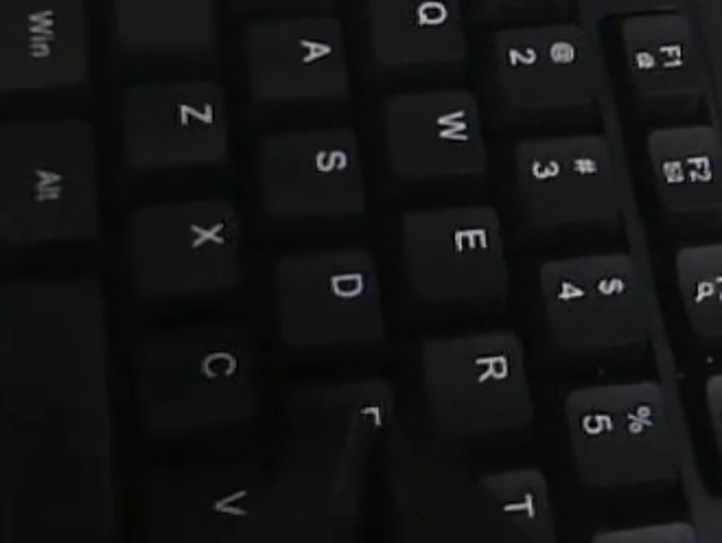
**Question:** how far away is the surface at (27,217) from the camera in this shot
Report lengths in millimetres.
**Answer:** ~151 mm

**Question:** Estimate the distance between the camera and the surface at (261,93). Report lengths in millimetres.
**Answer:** ~159 mm

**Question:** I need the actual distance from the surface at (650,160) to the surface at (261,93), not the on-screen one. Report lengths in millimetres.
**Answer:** ~59 mm

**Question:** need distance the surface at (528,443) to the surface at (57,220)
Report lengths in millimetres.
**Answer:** ~73 mm

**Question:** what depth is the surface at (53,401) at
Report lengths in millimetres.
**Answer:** ~145 mm

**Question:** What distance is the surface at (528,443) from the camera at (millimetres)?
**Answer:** ~150 mm

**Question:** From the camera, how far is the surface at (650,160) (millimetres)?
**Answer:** ~162 mm

